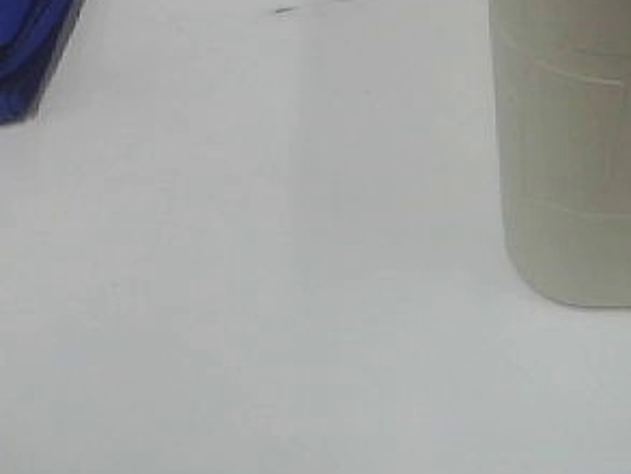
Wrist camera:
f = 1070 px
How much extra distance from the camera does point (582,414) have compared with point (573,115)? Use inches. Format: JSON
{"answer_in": 2.7}

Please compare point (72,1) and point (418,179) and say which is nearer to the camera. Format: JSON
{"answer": "point (418,179)"}

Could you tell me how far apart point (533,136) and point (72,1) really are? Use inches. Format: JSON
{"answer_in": 12.4}

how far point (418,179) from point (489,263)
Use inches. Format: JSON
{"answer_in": 2.2}

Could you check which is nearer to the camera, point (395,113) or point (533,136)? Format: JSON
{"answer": "point (533,136)"}

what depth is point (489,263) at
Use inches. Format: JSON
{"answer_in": 17.6}

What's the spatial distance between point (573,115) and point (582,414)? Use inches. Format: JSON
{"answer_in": 5.0}

